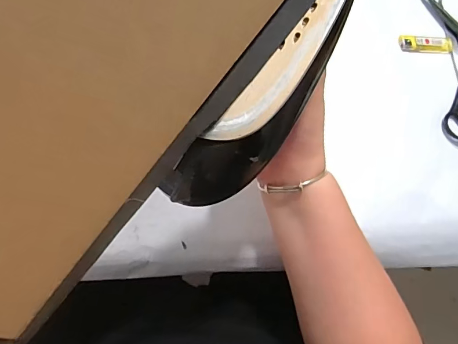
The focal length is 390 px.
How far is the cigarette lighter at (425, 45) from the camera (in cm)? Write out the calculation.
Endpoints: (398, 43), (452, 46)
Real span ≈ 7.8 cm
Span in pixels = √((452 − 398)² + (46 − 43)²) = 54 px
Depth = focal length × real span ÷ span in pixels = 390 × 7.8 ÷ 54 = 56.3 cm
